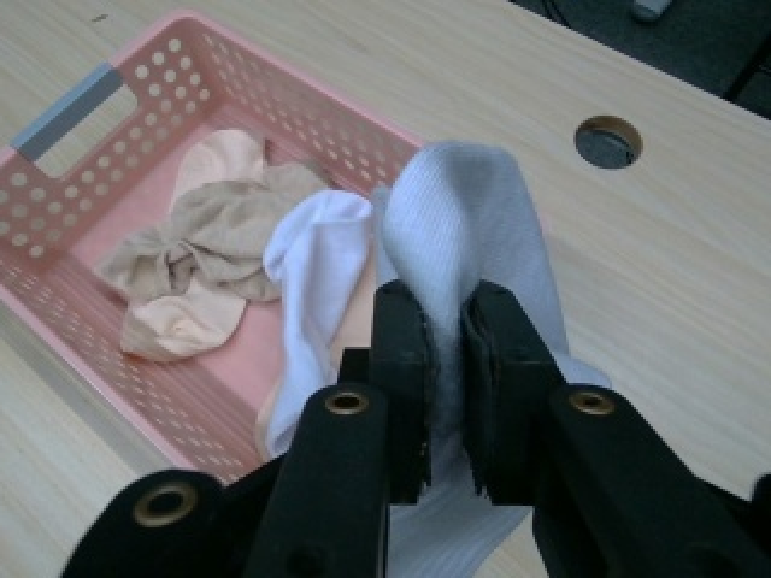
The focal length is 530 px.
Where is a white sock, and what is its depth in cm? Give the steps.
Pixel: (319, 246)
Edges: (265, 437), (334, 191)
Apparent size = sqrt((334 - 265)^2 + (437 - 191)^2) = 255 px
Actual size: about 15.8 cm
Depth = focal length * actual size / apparent size = 530 * 15.8 / 255 = 32.8 cm
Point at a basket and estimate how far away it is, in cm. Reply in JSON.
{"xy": [27, 222], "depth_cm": 34.0}
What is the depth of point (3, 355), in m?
0.353
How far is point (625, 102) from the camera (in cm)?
40.3
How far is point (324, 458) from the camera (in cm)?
6.1
